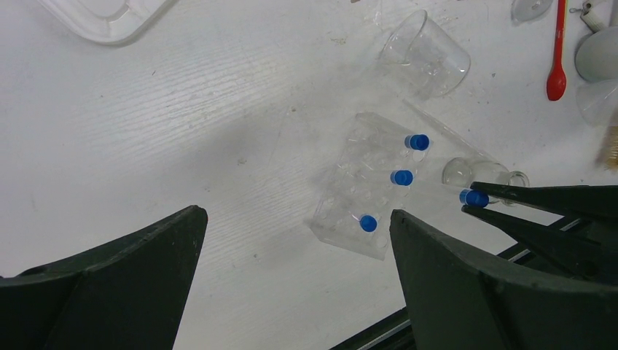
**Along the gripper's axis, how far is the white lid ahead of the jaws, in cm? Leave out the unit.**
17.6

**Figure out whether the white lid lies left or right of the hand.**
left

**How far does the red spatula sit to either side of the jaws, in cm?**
30.4 to the right

